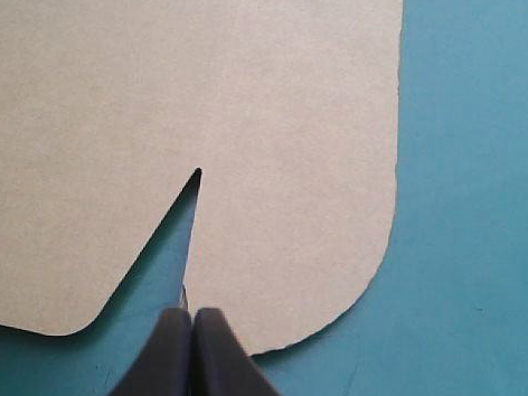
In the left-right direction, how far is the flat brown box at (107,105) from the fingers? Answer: Probably 4.5 cm to the left.
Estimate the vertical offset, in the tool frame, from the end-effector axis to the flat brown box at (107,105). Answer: 1.5 cm up in the tool frame.
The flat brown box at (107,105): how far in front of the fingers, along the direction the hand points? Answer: 20.4 cm or so.
